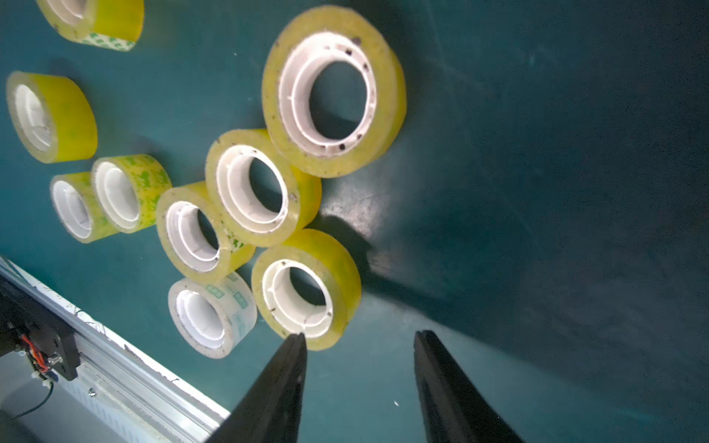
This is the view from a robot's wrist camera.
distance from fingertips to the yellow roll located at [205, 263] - 87 mm
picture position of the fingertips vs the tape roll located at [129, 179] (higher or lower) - lower
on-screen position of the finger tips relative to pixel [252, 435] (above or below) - above
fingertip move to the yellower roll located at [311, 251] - left by 18 mm, then up by 30 mm, then forward by 22 mm
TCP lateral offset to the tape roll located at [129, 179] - left by 117 mm
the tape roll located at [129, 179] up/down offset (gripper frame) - up by 46 mm
